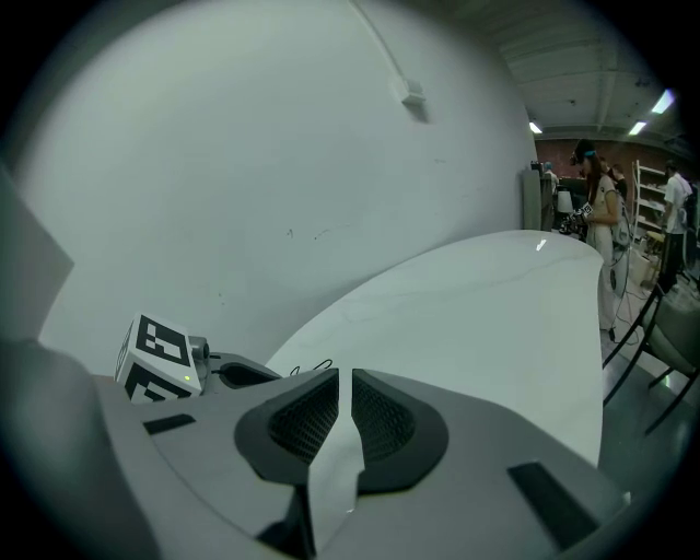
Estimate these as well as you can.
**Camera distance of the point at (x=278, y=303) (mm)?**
I'd estimate 448 mm.

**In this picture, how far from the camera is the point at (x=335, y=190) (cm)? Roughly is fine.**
It's 41 cm away.

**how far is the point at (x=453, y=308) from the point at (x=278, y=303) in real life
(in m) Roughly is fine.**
My estimate is 0.43 m.

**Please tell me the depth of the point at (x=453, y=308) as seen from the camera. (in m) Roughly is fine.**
Looks like 0.30 m.

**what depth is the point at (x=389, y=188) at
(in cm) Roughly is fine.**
Maybe 46 cm.

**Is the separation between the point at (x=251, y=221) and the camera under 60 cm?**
Yes

